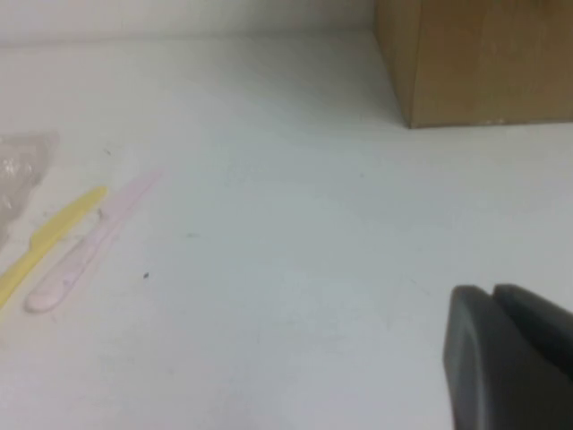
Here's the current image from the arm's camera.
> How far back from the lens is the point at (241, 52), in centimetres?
Estimated at 65.5 centimetres.
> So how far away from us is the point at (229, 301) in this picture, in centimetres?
I'd estimate 31.9 centimetres.
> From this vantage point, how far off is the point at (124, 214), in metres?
Roughly 0.400 metres.
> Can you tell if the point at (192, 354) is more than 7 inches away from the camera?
yes
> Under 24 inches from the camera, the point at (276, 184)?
yes
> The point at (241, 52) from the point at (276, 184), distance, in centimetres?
~29.9 centimetres
